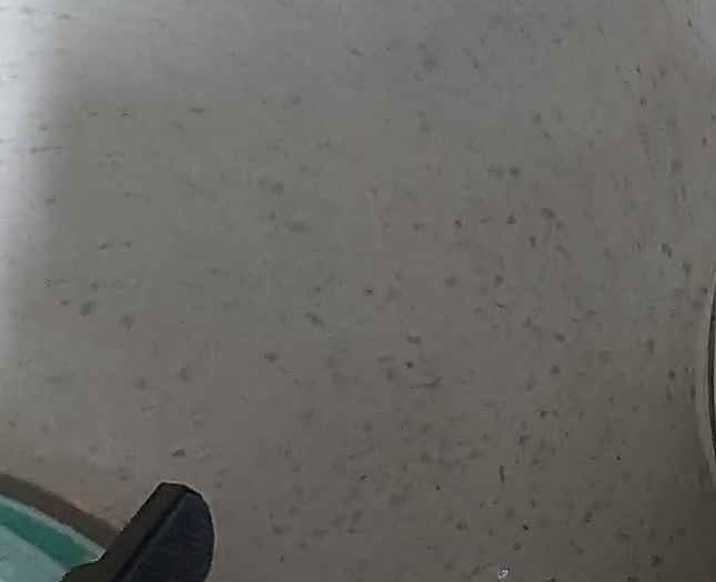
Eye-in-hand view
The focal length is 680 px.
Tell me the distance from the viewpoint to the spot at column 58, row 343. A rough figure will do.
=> 0.16 m.
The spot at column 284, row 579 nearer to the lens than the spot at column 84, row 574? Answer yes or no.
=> No.
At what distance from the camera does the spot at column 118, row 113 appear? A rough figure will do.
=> 0.17 m.
